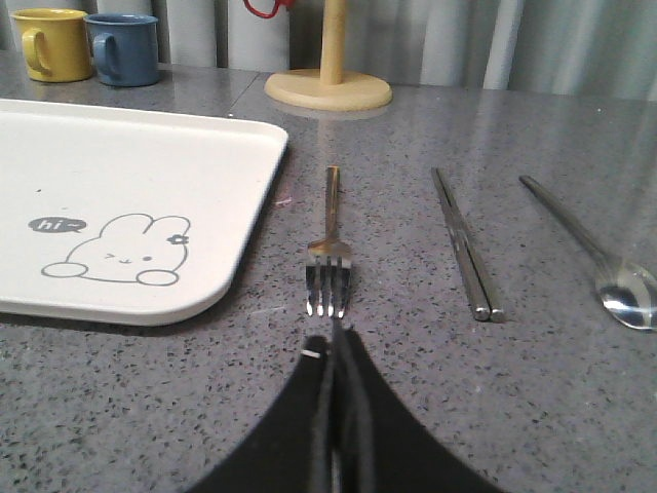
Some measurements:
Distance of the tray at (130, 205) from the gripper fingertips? 240 millimetres.
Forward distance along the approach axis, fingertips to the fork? 160 millimetres.
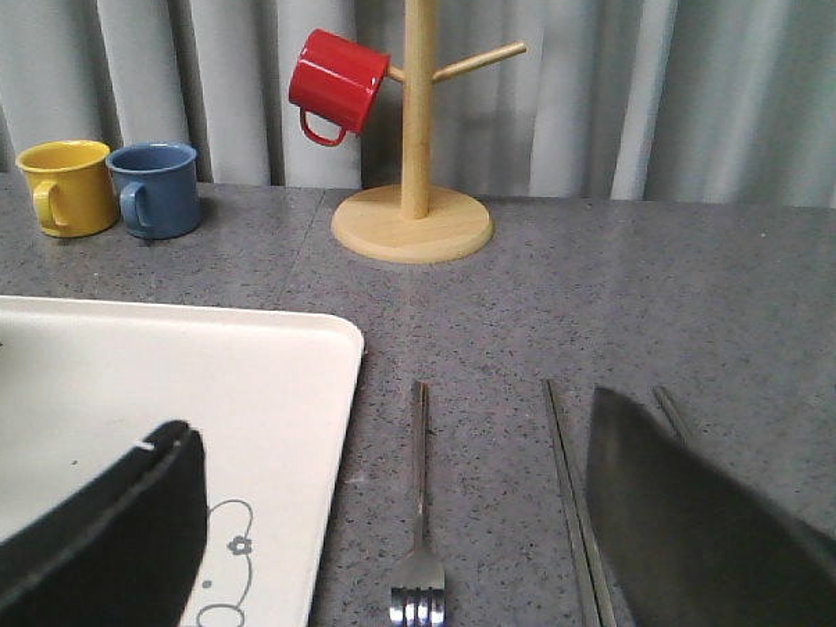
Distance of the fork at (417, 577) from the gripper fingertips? 227 millimetres.
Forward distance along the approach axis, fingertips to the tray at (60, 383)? 280 millimetres.
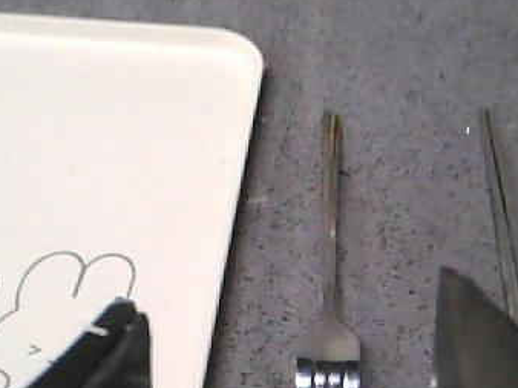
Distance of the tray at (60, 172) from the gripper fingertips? 274 millimetres.
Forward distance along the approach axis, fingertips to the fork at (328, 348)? 151 millimetres.
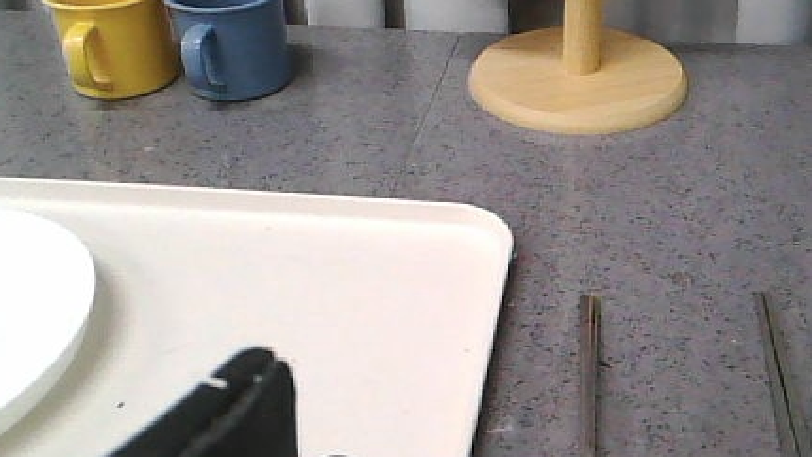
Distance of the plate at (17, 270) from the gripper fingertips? 410 millimetres.
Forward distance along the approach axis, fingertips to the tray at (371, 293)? 287 millimetres.
